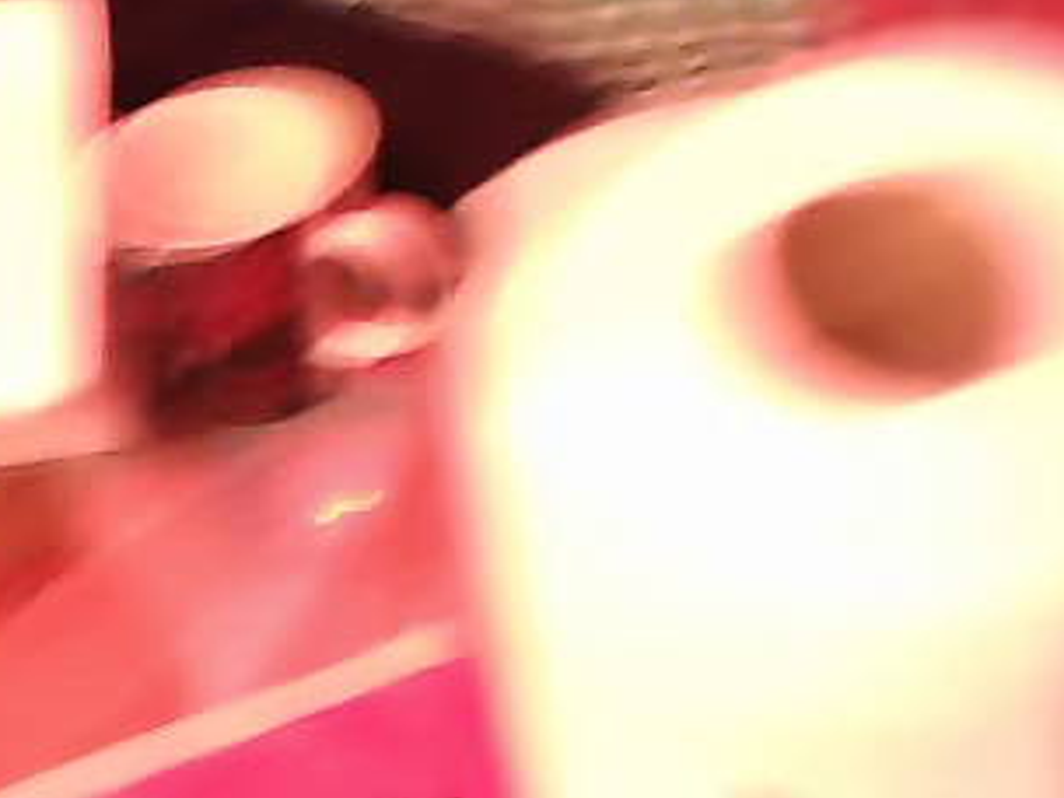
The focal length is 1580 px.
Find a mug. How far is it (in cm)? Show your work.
Location: (267, 281)
Endpoints: (182, 89), (332, 390)
Size in the image = √((332 - 182)² + (390 - 89)²) = 336 px
Actual size ≈ 10.4 cm
Distance = focal length · actual size / size in the image = 1580 · 10.4 / 336 = 48.9 cm
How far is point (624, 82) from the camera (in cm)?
56.8
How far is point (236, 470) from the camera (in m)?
0.482
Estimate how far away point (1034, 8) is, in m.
0.603
